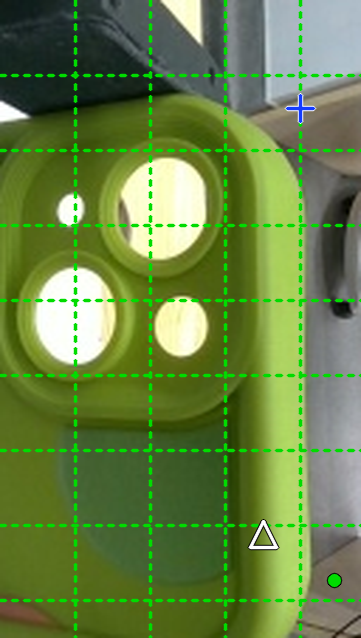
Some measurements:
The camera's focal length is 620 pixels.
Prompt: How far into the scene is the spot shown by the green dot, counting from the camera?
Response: Approx. 5.1 feet.

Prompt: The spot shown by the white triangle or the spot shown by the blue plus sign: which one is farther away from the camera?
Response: The spot shown by the blue plus sign.

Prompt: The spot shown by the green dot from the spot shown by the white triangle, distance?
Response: Approx. 5.4 feet.

